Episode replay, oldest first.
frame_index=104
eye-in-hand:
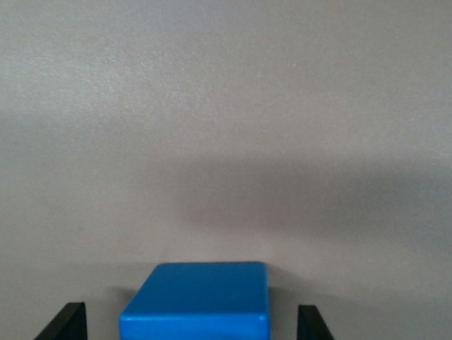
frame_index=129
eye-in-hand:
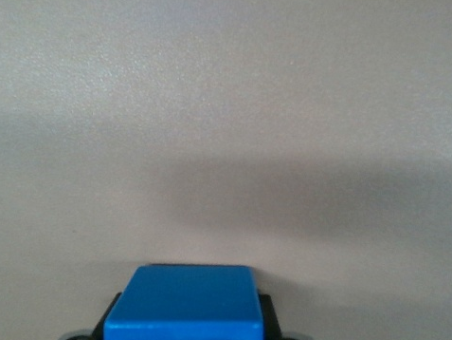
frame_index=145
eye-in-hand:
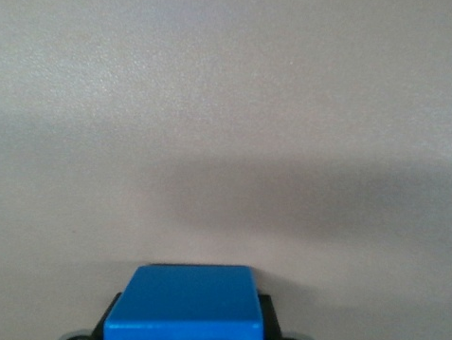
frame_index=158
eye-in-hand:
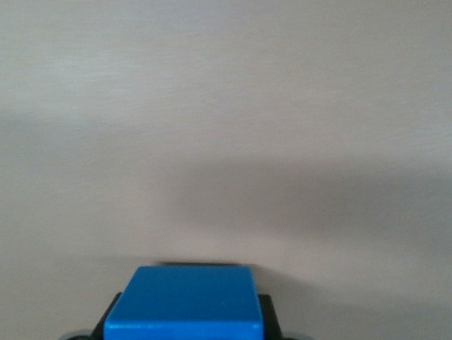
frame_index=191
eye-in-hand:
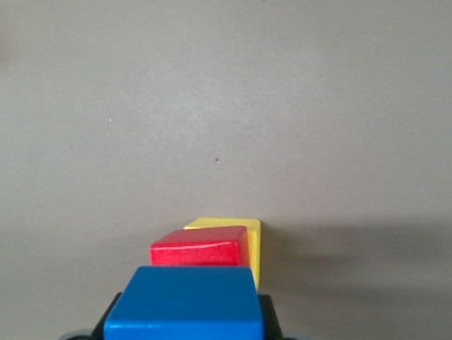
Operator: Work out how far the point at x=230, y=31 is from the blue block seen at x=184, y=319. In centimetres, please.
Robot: Approximately 23.3 cm
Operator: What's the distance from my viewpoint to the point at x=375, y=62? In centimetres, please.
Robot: Approximately 27.0 cm
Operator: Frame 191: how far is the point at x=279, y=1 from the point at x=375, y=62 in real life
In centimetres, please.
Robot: Approximately 8.5 cm
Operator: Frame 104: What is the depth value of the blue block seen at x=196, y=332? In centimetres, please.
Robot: Approximately 11.4 cm
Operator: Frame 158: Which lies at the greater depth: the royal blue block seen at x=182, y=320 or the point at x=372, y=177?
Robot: The point at x=372, y=177
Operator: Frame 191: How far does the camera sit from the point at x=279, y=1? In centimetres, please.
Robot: Approximately 28.0 cm
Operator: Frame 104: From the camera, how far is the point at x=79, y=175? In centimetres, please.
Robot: Approximately 15.9 cm
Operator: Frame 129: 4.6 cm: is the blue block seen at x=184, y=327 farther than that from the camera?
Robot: Yes
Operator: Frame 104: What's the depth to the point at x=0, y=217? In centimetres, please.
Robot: Approximately 16.4 cm
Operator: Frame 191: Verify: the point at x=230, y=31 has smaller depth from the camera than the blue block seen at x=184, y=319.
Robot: No
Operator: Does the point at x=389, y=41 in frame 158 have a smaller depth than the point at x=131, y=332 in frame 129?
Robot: No
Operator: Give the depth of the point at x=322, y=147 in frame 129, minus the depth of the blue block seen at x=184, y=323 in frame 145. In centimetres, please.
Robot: 3.6 cm
